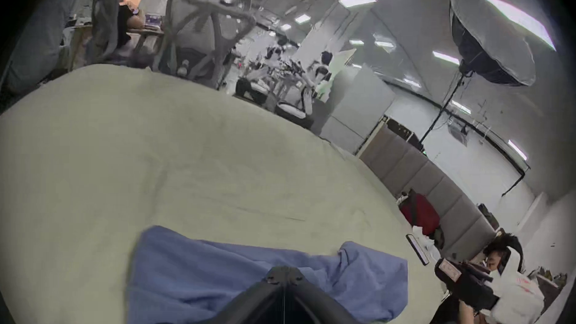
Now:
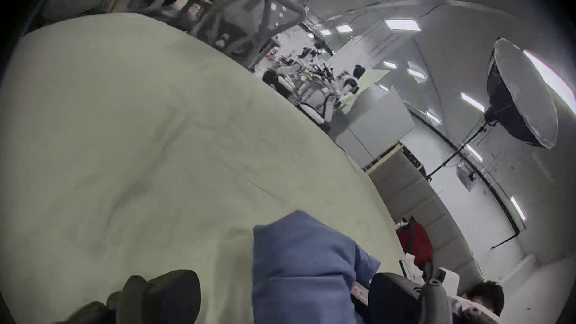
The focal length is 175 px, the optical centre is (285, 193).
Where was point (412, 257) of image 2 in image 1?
[420, 228]
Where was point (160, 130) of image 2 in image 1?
[145, 183]
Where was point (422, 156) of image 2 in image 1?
[410, 124]
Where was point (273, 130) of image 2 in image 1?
[250, 146]
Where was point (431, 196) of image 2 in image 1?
[425, 162]
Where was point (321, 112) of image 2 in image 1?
[301, 107]
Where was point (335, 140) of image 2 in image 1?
[320, 132]
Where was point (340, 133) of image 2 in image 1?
[325, 122]
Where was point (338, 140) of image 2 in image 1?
[324, 130]
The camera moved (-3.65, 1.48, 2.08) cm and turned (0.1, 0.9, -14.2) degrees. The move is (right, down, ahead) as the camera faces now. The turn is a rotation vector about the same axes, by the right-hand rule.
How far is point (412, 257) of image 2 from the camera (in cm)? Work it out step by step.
Match in image 1: (420, 228)
Lens distortion: too large to triangulate
Depth ≈ 70.3 cm
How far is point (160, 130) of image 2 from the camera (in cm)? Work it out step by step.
Match in image 1: (145, 183)
Lens distortion: too large to triangulate
Depth ≈ 16.6 cm
